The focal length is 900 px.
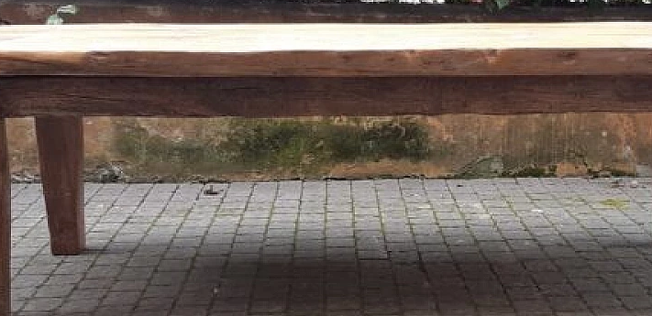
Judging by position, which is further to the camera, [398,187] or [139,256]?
[398,187]

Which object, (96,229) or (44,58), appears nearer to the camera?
(44,58)

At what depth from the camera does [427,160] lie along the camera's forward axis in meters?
5.05

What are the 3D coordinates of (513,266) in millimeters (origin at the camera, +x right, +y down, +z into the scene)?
(722, 418, 3443)

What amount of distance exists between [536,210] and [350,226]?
0.95 metres

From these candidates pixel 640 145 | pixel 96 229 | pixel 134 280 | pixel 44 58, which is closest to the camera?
pixel 44 58

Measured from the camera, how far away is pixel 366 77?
2657mm

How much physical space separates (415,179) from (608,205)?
3.61ft

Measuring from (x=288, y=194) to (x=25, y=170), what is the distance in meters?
1.50

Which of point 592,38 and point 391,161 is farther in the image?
point 391,161

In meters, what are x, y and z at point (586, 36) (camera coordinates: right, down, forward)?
(0.83, -0.39, 2.83)

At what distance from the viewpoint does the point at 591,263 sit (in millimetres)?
3472

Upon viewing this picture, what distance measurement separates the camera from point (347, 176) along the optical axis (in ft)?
16.6

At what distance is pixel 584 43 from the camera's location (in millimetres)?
2587

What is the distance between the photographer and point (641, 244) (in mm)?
3733

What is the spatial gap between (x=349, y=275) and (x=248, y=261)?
17.8 inches

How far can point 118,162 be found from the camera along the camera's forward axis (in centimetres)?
506

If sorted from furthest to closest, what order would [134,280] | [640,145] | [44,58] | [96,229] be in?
1. [640,145]
2. [96,229]
3. [134,280]
4. [44,58]

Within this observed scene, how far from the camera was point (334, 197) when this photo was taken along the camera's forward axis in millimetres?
4666

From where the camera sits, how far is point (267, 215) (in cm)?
433

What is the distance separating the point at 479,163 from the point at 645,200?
0.94 m

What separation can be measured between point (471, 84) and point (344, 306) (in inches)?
34.9

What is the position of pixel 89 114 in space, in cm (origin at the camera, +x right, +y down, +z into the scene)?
(-70, -13, 274)
